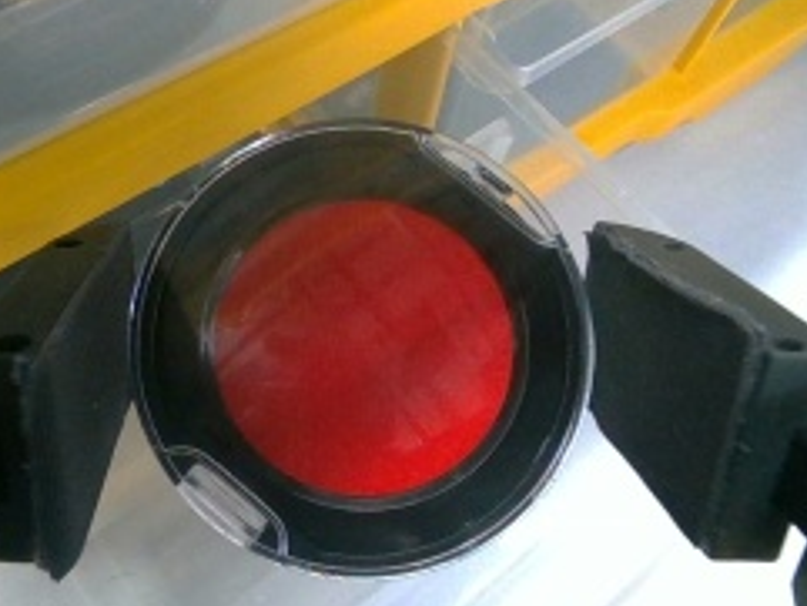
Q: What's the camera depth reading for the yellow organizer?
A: about 10.5 centimetres
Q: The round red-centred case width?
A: about 5.6 centimetres
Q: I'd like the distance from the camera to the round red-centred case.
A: about 8.9 centimetres
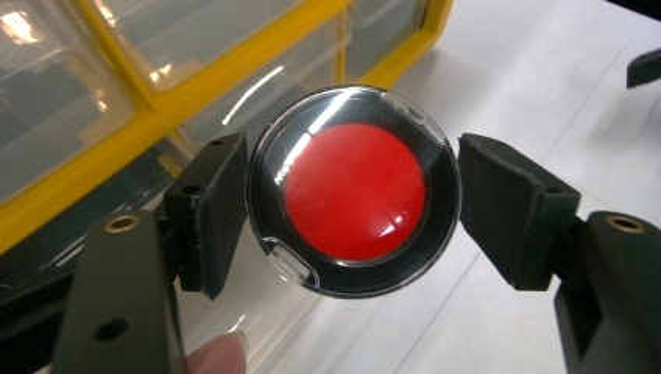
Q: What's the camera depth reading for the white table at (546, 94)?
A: about 31.2 centimetres
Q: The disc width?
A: about 5.7 centimetres
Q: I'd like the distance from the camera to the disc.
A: about 9.0 centimetres
